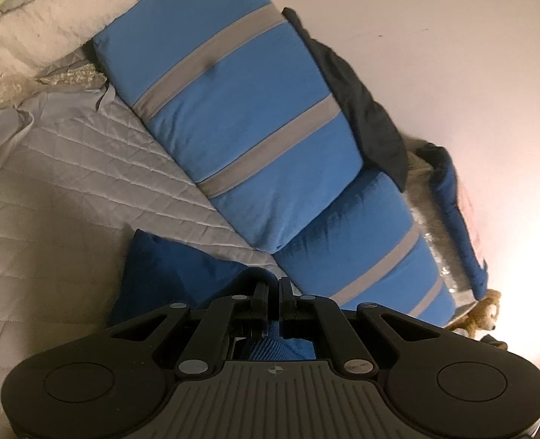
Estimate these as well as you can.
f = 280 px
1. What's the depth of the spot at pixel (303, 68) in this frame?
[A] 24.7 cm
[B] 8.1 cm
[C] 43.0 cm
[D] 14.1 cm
C
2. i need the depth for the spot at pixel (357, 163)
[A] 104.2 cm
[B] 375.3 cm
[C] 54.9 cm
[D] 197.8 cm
C
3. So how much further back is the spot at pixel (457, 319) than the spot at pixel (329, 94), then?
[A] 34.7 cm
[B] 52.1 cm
A
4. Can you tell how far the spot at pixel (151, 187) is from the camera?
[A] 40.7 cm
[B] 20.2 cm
A
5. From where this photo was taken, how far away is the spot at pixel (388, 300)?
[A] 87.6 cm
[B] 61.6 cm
B
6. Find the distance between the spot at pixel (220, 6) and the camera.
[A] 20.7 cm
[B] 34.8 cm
B
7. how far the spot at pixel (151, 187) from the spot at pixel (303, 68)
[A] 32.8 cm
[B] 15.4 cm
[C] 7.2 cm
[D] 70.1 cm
A
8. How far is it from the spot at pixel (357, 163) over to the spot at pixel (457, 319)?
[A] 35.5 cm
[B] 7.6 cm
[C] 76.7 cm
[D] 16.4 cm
C
